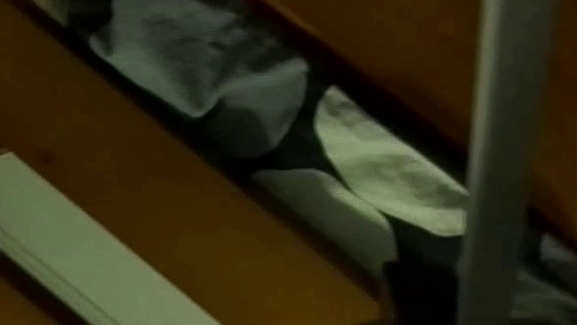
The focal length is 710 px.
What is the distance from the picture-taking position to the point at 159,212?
354 millimetres

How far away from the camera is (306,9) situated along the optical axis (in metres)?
0.310

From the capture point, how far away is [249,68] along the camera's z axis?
1.051ft

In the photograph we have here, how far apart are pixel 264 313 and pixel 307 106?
10.6 cm

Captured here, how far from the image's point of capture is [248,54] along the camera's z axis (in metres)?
0.319

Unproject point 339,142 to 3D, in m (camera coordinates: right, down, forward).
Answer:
(0.023, -0.009, 0.322)

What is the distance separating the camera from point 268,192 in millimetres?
350

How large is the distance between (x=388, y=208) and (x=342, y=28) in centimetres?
8.4

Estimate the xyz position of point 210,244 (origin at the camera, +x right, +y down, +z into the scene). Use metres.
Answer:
(-0.039, 0.041, 0.350)

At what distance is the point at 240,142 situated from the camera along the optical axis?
34.1 centimetres

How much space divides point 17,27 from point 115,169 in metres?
0.081

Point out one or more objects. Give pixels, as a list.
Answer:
- white plastic hanger [517, 60]

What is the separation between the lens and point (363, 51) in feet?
1.011

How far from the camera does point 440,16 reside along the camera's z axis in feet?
0.965

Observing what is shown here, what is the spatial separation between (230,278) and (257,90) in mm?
96
